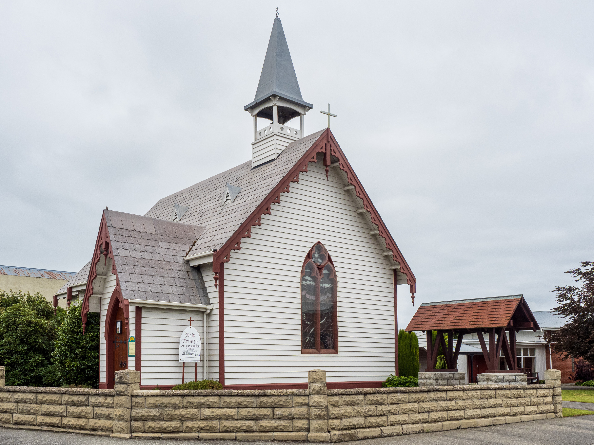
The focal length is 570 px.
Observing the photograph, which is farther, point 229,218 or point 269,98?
point 269,98

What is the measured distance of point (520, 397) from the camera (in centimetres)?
1756

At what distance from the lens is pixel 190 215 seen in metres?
24.0

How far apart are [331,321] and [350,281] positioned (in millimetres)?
1755

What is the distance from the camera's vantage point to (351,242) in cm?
2116

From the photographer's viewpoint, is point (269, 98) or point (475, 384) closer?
point (475, 384)

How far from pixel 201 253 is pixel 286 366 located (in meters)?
4.48

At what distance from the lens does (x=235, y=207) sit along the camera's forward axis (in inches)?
781

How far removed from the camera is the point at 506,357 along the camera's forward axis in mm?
21469

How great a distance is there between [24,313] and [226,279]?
37.5ft

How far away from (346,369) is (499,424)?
5.40 m

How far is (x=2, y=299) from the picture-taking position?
3014cm

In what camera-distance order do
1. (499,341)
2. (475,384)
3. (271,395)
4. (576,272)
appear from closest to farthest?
(271,395), (475,384), (499,341), (576,272)

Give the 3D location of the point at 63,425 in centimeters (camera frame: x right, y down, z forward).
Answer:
(-540, 470, 1329)

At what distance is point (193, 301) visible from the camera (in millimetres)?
17062

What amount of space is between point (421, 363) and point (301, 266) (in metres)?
19.0

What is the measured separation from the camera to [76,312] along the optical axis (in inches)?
795

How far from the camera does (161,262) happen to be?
1777cm

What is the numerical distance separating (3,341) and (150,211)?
10048mm

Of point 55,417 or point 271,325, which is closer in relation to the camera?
point 55,417

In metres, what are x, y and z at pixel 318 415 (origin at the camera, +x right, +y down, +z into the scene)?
(0.46, 4.13, 12.28)

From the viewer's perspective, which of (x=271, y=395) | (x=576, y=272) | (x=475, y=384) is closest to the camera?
(x=271, y=395)

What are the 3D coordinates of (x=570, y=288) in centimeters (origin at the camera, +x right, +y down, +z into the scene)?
(1747, 420, 3675)
